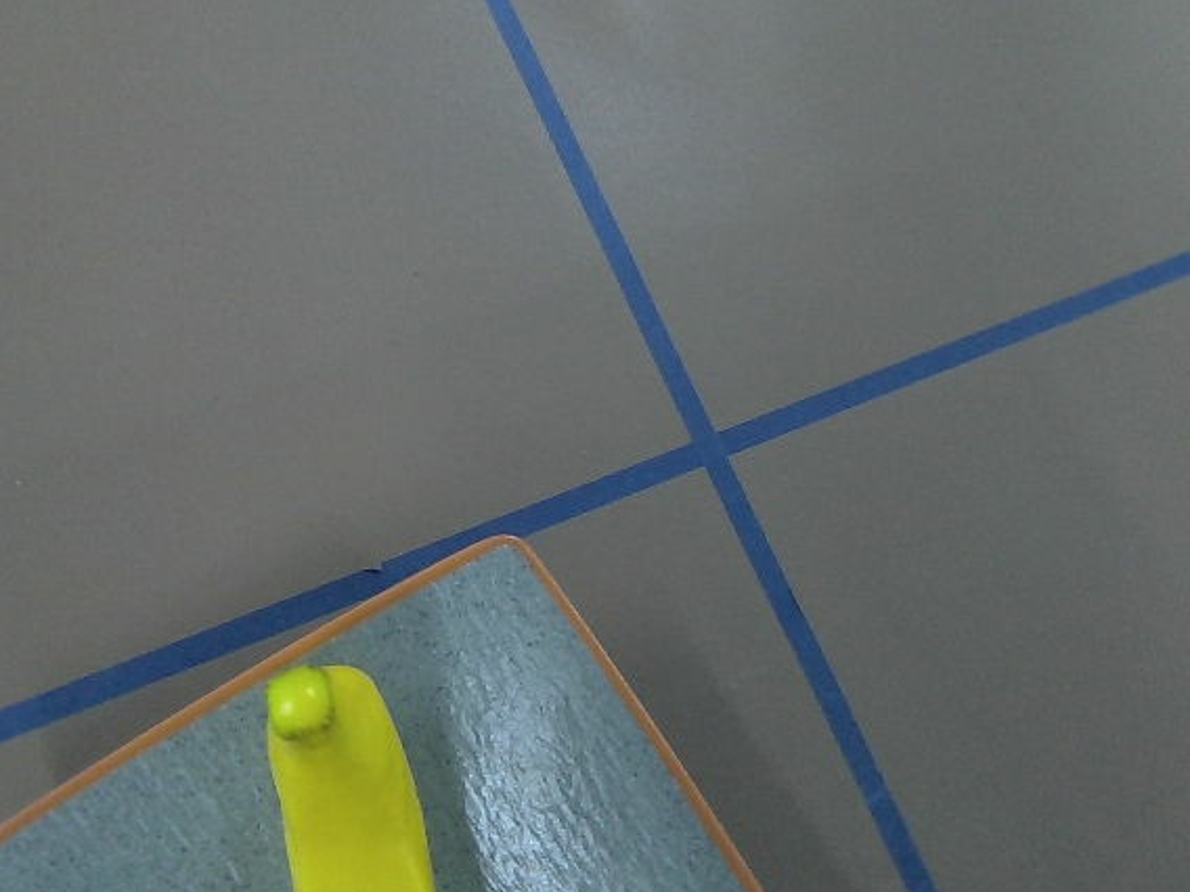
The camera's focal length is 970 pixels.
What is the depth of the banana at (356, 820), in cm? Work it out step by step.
Real size ≈ 3.3 cm
Opposite edges: (285, 833), (419, 810)
Size in pixels = sqrt((419 - 285)^2 + (833 - 810)^2) = 136 px
Depth = focal length * real size / size in pixels = 970 * 3.3 / 136 = 23.5 cm
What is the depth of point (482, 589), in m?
0.285
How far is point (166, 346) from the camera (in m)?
0.355
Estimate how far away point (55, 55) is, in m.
0.378
